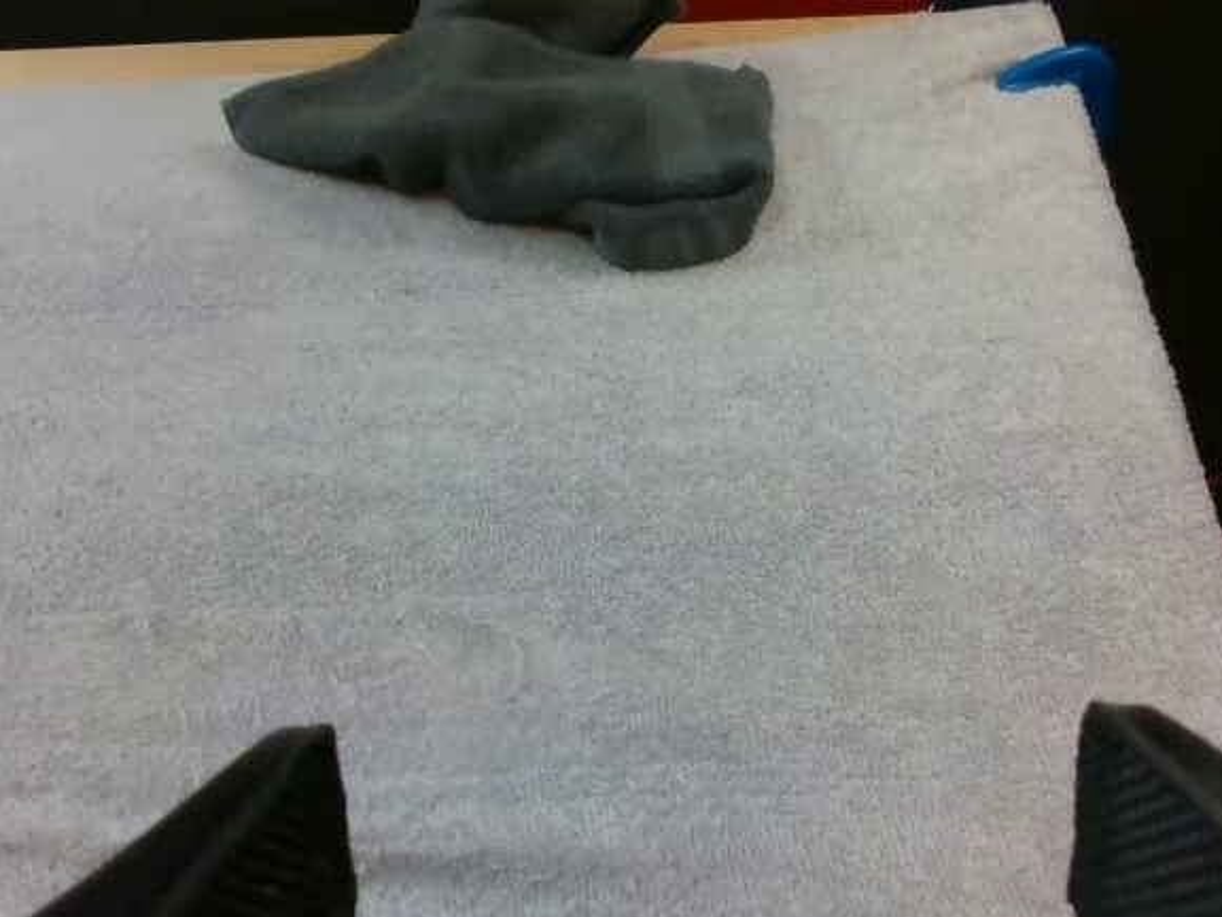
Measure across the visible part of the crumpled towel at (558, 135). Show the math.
True size ≈ 25.3 cm
Edges: (234, 135), (771, 135)
Size in the image = 771 − 234 = 537 px
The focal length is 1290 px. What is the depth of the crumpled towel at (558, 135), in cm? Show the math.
Depth = focal length × true size / size in the image = 1290 × 25.3 / 537 = 60.8 cm
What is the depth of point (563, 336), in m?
0.517
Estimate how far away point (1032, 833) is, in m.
0.357
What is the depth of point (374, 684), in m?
0.403
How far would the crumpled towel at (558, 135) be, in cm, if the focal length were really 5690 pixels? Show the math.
Depth = focal length × true size / size in the image = 5690 × 25.3 / 537 = 268.1 cm
